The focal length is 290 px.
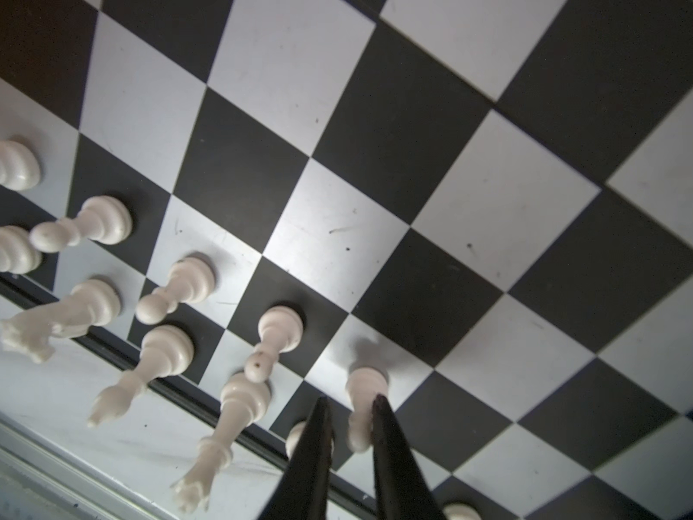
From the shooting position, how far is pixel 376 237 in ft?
0.298

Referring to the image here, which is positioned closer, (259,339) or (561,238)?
(561,238)

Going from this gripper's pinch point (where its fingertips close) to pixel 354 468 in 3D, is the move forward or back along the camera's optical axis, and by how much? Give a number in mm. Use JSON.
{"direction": "forward", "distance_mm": 34}

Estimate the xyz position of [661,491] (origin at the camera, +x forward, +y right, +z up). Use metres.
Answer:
(0.109, 0.114, -0.078)

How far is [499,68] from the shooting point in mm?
70

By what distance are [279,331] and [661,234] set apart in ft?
0.374

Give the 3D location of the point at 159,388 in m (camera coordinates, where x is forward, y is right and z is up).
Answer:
(0.131, -0.082, -0.053)

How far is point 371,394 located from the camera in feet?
0.339

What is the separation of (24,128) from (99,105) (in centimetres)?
3.4

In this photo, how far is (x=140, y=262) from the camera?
0.110 metres

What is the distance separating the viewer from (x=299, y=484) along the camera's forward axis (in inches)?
2.47

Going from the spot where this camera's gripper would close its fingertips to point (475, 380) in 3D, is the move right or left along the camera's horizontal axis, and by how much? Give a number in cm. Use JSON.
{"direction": "right", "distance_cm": 4.6}

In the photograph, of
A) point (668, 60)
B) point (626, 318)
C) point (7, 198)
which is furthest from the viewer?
point (7, 198)

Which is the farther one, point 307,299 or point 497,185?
point 307,299

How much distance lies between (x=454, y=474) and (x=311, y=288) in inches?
3.70

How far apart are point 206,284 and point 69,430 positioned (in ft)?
0.619

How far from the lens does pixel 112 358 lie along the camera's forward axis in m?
0.130

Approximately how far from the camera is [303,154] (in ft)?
0.280

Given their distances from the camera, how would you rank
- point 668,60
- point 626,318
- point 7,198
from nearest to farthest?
1. point 668,60
2. point 626,318
3. point 7,198

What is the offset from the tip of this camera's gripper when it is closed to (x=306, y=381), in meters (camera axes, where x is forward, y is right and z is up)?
(0.021, -0.015, 0.001)

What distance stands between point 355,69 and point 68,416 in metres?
0.257

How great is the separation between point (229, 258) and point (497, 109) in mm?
92

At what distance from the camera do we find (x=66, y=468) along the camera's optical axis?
0.217 metres

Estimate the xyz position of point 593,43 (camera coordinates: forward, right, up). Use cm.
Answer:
(6.5, 5.8, 4.7)

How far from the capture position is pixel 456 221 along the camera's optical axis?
8.5 cm

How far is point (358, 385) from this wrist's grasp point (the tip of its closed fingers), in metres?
0.011

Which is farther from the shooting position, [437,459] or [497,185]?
[437,459]
